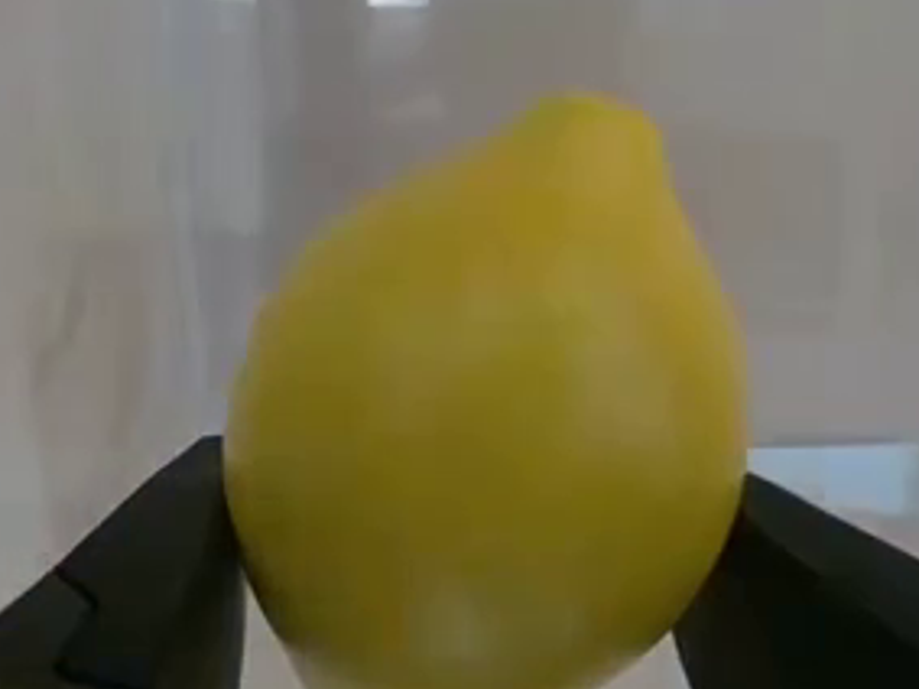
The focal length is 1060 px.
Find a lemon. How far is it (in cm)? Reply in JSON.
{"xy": [491, 427], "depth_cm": 7.9}
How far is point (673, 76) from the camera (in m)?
0.155
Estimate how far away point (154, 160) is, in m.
0.171
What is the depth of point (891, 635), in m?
0.072
